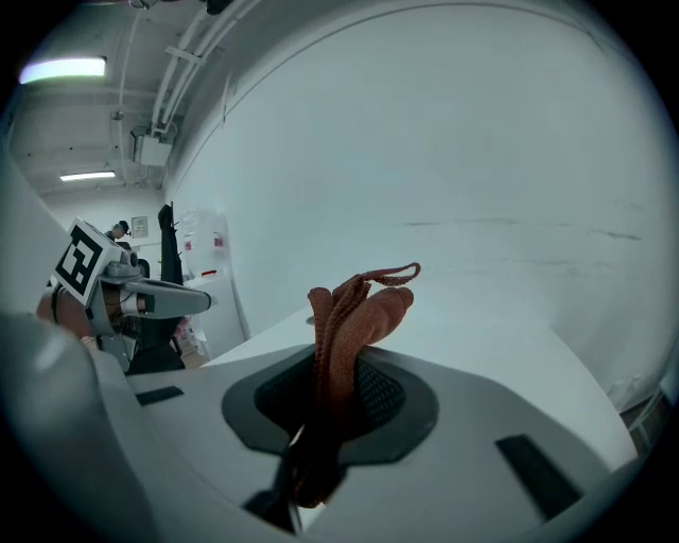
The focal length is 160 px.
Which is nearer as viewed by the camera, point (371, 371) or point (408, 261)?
point (371, 371)

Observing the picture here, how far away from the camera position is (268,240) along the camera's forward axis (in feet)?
2.516

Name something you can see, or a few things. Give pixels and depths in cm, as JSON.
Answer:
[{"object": "cloth", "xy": [348, 318], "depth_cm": 9.8}]

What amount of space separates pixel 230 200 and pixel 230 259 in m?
0.403

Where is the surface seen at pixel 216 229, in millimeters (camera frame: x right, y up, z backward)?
(-861, 263, -960)

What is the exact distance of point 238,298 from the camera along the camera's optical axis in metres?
1.048

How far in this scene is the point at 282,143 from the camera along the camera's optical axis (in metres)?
0.631

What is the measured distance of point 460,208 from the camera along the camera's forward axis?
0.371m

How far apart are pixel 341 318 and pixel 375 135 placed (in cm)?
59.8

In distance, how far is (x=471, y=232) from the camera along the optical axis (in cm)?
36.7

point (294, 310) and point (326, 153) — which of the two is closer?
point (326, 153)

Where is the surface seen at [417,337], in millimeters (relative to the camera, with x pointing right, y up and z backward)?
(215, -194, -392)

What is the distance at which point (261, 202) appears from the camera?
756 mm

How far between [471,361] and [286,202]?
83.3 centimetres

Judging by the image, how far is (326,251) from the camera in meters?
0.610

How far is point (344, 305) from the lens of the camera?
0.335 ft

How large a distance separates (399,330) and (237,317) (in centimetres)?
114.2

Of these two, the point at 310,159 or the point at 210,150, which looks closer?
the point at 310,159
